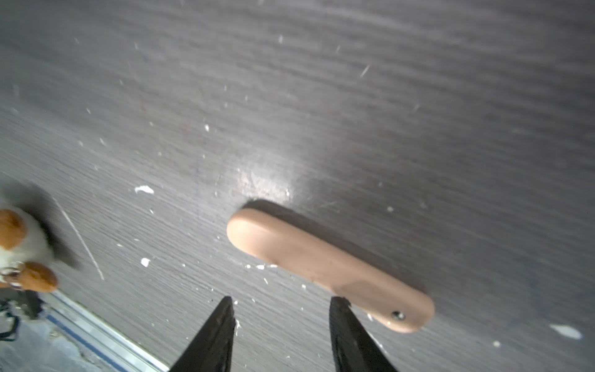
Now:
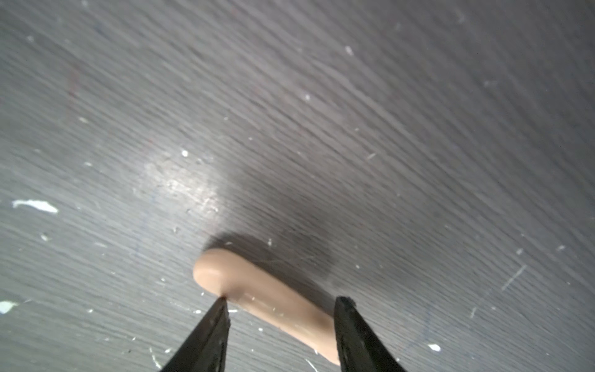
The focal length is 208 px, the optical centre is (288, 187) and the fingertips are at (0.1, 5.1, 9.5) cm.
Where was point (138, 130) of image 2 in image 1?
[177, 120]
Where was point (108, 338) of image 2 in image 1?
[197, 288]
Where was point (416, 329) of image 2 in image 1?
[515, 297]
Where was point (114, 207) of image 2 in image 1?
[178, 182]
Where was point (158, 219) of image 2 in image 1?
[204, 186]
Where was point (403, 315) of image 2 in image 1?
[482, 275]
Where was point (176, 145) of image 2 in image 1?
[200, 123]
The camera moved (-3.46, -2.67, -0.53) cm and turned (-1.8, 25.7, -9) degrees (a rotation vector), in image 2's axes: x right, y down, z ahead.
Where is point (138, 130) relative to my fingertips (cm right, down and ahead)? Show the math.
In image 1: (177, 120)
Lens distortion: small
With the camera's turn undone = (177, 120) rotated by (1.8, -25.7, 9) degrees = (23, 44)
Parallax in x = 23 - 138 = -115 px
Pixels from centre = 23 - 288 = -265 px
Depth = (focal length * move right - pixels from centre * move ahead) / parallax = (208 * (-3.46) - (-265) * (-0.53)) / (-115) = (-719.68 - 140.45) / (-115) = -860.13 / (-115) = 7.5 cm
Right of the camera ~ -5.4 cm
Down from the camera ~ -1.9 cm
From the fingertips = (right, down, depth) - fingertips = (-5.4, -1.9, 7.5) - (0.1, 5.1, 9.5) = (-5.5, -7.0, -2.0) cm
Is that point where the fingertips would close? no
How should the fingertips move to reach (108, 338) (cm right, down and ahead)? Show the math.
In image 1: (197, 288)
Lens distortion: small
With the camera's turn undone = (197, 288) rotated by (1.8, -25.7, 9) degrees = (25, 290)
Parallax in x = 25 - 108 = -83 px
Pixels from centre = 25 - 288 = -263 px
Depth = (focal length * move right - pixels from centre * move ahead) / parallax = (208 * (-3.46) - (-263) * (-0.53)) / (-83) = (-719.68 - 139.39) / (-83) = -859.07 / (-83) = 10.4 cm
Right of the camera ~ -9.0 cm
Down from the camera ~ 7.1 cm
From the fingertips = (right, down, depth) - fingertips = (-9.0, 7.1, 10.4) - (0.1, 5.1, 9.5) = (-9.1, 2.0, 0.9) cm
Is that point where the fingertips would close? no
